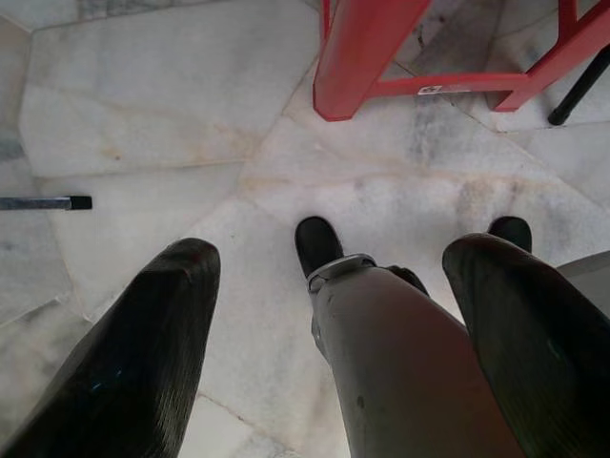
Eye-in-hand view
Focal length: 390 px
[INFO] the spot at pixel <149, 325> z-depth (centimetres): 6.1
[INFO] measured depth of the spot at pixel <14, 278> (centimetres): 64.0
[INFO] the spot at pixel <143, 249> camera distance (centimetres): 64.4
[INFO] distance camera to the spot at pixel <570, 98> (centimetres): 60.3
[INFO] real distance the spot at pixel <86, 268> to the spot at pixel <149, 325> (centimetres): 67.7
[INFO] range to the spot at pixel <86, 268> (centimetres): 64.2
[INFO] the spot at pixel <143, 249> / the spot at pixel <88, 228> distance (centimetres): 9.7
